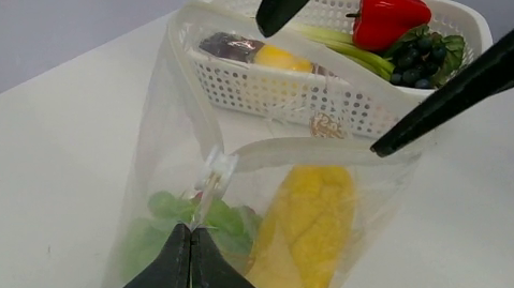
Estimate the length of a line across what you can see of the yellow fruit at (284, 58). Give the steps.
Physical size ≈ 6.2 cm
Endpoints: (256, 53), (310, 63)
Size in pixels = √((310 - 256)² + (63 - 53)²) = 55 px
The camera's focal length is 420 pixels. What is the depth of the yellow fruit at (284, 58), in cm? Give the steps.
Depth = focal length × physical size / size in pixels = 420 × 6.2 / 55 = 47.3 cm
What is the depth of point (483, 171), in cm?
44.3
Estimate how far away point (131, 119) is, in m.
0.550
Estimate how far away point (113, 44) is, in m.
0.699
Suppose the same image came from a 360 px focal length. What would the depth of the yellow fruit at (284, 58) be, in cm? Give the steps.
Depth = focal length × physical size / size in pixels = 360 × 6.2 / 55 = 40.6 cm
